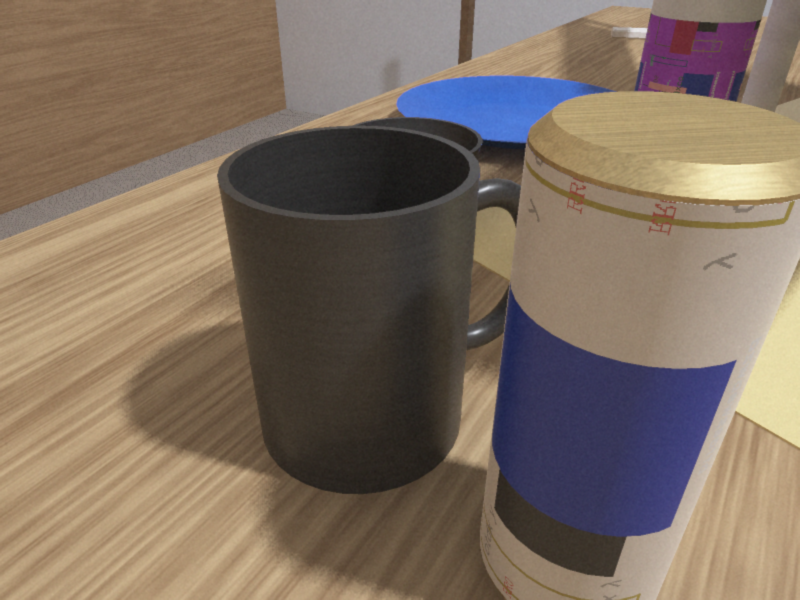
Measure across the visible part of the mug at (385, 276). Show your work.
True span ≈ 12.5 cm
Edges: (359, 126), (420, 477)
Apparent span = √((420 − 359)² + (477 − 126)²) = 356 px
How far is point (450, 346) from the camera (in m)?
0.187
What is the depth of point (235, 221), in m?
0.162
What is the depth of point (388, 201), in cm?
22.3
